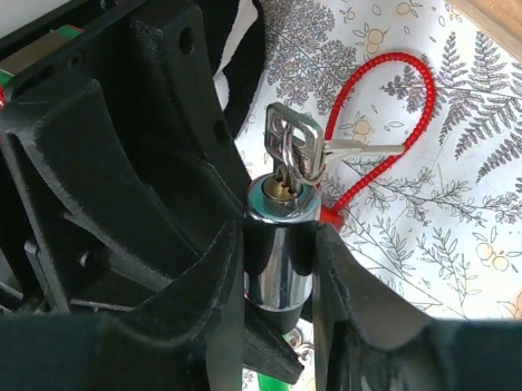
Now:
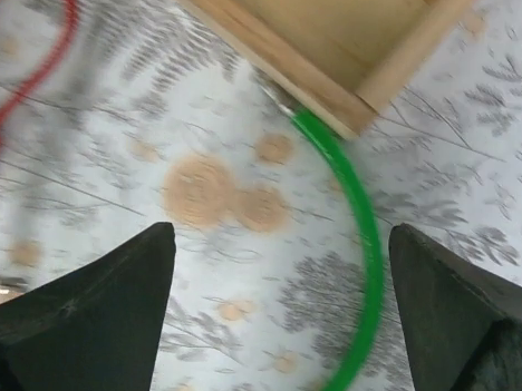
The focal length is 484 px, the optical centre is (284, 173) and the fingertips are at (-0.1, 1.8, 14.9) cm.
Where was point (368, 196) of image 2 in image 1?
out of view
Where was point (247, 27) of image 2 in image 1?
out of view
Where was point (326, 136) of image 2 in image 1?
out of view
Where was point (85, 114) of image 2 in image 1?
[429, 205]
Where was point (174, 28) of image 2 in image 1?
out of view
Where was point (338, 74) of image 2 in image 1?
out of view
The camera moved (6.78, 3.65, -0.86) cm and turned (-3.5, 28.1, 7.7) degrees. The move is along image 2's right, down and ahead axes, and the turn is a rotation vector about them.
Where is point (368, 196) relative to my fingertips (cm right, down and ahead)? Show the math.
Same point in image 1: out of view, so can't triangulate
Estimated depth ≈ 30.2 cm
Right of the camera = (x − centre x) × depth / focal length = (368 − 284) × 30.2 / 484 = 5.2 cm
Down from the camera = (y − centre y) × depth / focal length = (196 − 173) × 30.2 / 484 = 1.4 cm
From the fingertips = (right, down, depth) − fingertips = (5.2, 1.4, 30.2) − (-0.1, 1.8, 14.9) = (5.3, -0.4, 15.3) cm
Is that point where the fingertips would close? no
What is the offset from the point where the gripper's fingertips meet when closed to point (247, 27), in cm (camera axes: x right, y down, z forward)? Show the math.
Same point in image 1: out of view, so can't triangulate
Estimated depth ≈ 24.9 cm
Right of the camera = (x − centre x) × depth / focal length = (247 − 284) × 24.9 / 484 = -1.9 cm
Down from the camera = (y − centre y) × depth / focal length = (27 − 173) × 24.9 / 484 = -7.5 cm
From the fingertips = (right, down, depth) − fingertips = (-1.9, -7.5, 24.9) − (-0.1, 1.8, 14.9) = (-1.8, -9.3, 10.0) cm
Is that point where the fingertips would close? no
